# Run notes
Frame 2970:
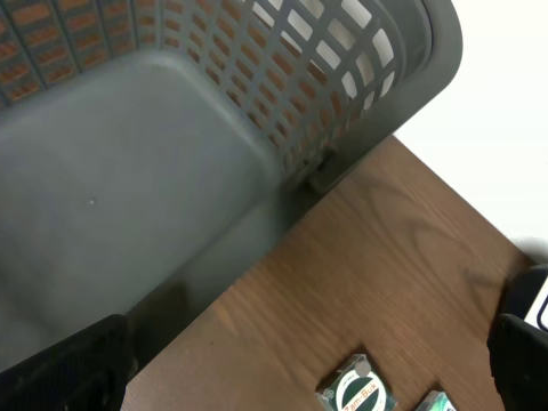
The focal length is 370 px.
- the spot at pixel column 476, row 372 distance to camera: 17.4 inches.
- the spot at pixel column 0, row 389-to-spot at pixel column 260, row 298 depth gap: 13.6 inches.
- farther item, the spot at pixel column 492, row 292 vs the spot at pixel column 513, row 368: The spot at pixel column 492, row 292.
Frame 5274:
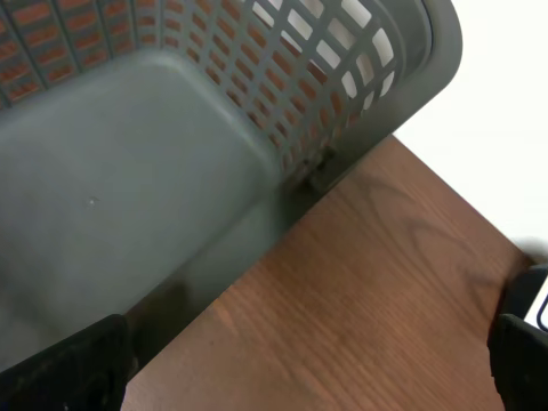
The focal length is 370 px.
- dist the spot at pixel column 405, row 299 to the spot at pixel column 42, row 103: 17.7 inches.
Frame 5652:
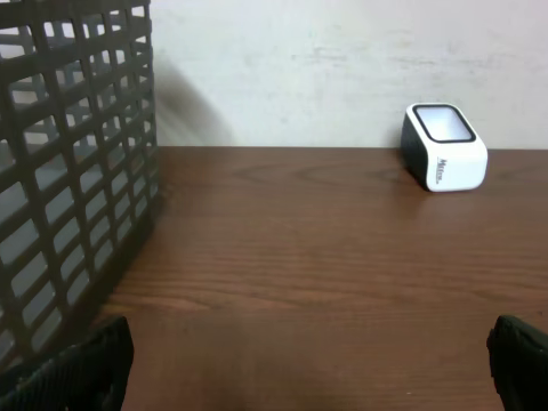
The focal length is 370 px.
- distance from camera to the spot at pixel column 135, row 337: 11.9 inches.
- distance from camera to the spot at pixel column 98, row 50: 10.1 inches.
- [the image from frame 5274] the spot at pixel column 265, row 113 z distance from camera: 15.6 inches.
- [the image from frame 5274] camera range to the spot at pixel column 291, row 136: 15.3 inches.
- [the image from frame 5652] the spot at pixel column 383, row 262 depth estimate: 14.5 inches.
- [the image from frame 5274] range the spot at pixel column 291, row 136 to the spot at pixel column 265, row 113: 1.5 inches.
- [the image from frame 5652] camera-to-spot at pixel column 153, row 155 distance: 15.1 inches.
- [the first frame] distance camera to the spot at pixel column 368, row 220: 18.8 inches.
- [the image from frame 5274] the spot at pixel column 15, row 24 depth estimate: 11.5 inches.
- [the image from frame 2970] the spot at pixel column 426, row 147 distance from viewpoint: 20.5 inches.
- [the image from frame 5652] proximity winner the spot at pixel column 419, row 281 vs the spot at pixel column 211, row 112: The spot at pixel column 419, row 281.
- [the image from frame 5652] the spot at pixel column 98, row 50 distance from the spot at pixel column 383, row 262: 11.8 inches.
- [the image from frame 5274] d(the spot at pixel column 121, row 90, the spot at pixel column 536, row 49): 16.7 inches.
